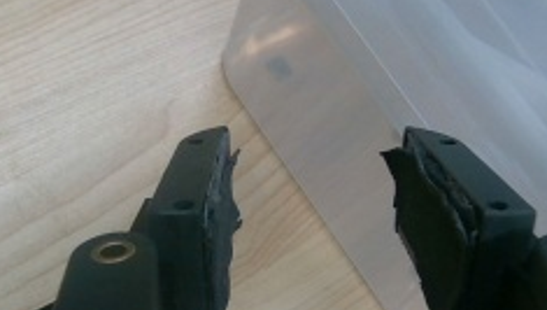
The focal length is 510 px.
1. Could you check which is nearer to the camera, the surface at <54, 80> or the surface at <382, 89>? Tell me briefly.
The surface at <382, 89> is nearer the lens.
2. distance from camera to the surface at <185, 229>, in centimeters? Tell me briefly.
Roughly 7.6 cm from the viewpoint.
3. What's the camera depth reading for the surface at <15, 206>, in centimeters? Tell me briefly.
Approximately 19.8 cm.
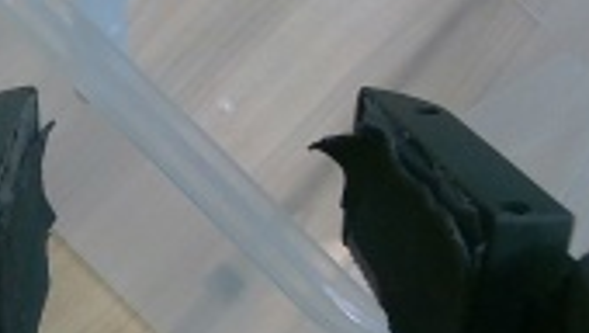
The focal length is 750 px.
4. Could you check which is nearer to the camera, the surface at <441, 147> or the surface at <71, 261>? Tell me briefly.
The surface at <441, 147> is nearer the lens.
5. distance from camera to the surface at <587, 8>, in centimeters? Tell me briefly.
Roughly 36.0 cm from the viewpoint.
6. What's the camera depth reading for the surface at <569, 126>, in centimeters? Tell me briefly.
Approximately 20.5 cm.
